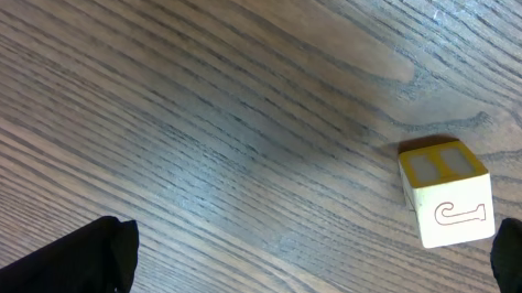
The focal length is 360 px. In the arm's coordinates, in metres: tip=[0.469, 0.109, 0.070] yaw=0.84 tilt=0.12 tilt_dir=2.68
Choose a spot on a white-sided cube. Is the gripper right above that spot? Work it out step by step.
White-sided cube: pixel (445, 175)
Going straight down, the gripper lands at: (304, 131)
Offset right in the image ≈ 0.058 m
Offset up in the image ≈ -0.007 m
Image right, in the arm's axes = (cos(yaw), sin(yaw)) = (cos(0.84), sin(0.84)) = (0.667, 0.745)
Image up, in the arm's axes = (-sin(yaw), cos(yaw)) = (-0.745, 0.667)
Move = offset right · image right + offset up · image up = 0.058 · (0.667, 0.745) + (-0.007) · (-0.745, 0.667) = (0.044, 0.039) m
Target = tip + move = (0.469, 0.109) + (0.044, 0.039) = (0.513, 0.148) m
Distance to move = √(0.044² + 0.039²) = 0.059 m
Lined up (within 0.02 m)? 0.059 ≥ 0.02, so no
